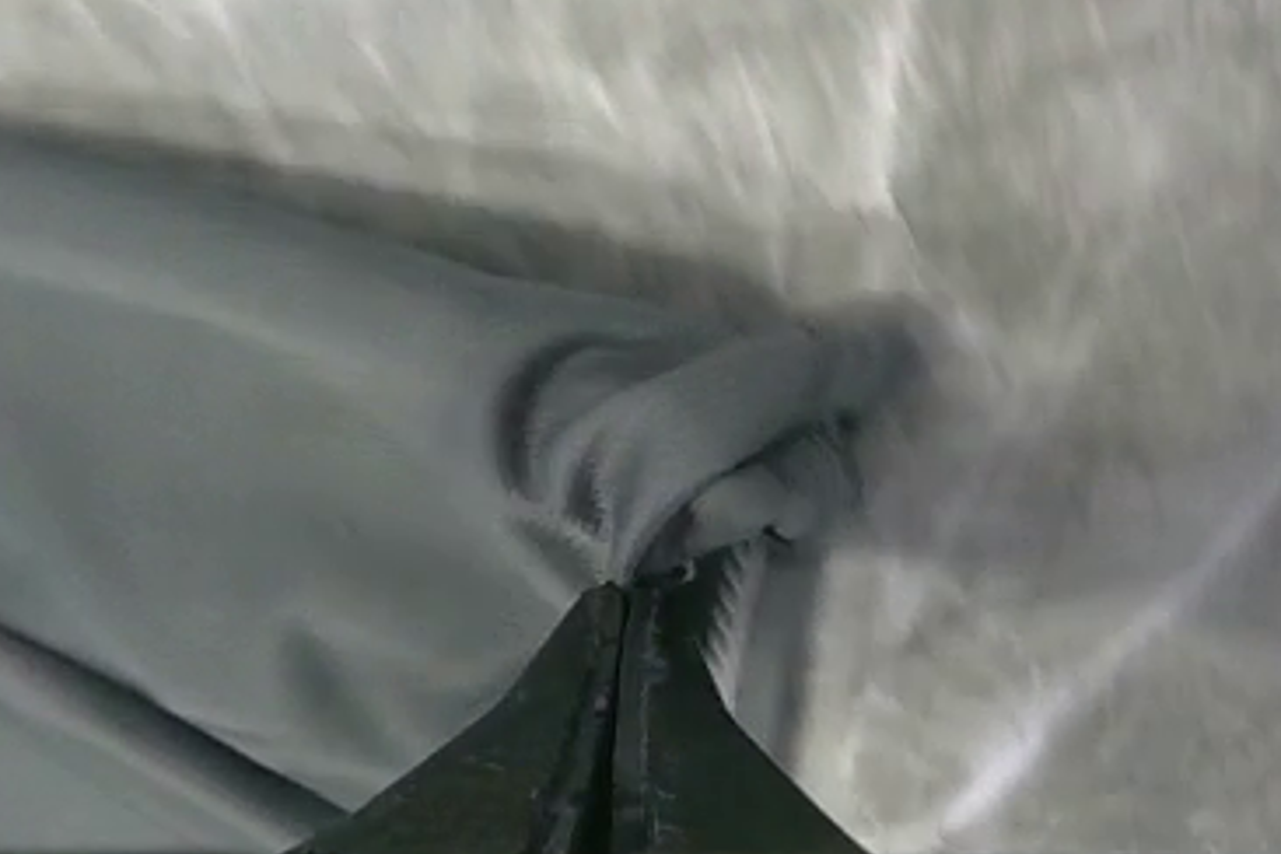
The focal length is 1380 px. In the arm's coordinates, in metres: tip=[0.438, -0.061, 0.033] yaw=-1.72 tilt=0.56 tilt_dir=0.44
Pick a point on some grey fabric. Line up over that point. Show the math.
Grey fabric: at (8, 491)
Spot straight below the gripper: (683, 549)
Error right in the picture ≈ -0.100 m
Error up in the picture ≈ -0.007 m (measured in the arm's xy plane; from this camera angle, the point appears above the landing spot)
Picture right, in the arm's axes = (cos(yaw), sin(yaw)) = (cos(-1.72), sin(-1.72)) = (-0.149, -0.989)
Picture up, in the arm's axes = (-sin(yaw), cos(yaw)) = (0.989, -0.149)
Move = error right * picture right + error up * picture up = -0.100 * (-0.149, -0.989) + (-0.007) * (0.989, -0.149) = (0.008, 0.100) m
Target = tip + move = (0.438, -0.061) + (0.008, 0.100) = (0.446, 0.039) m
Distance to move = sqrt(0.008^2 + 0.100^2) = 0.100 m
Lined up before moving (within 0.02 m)? 0.100 >= 0.02, so no
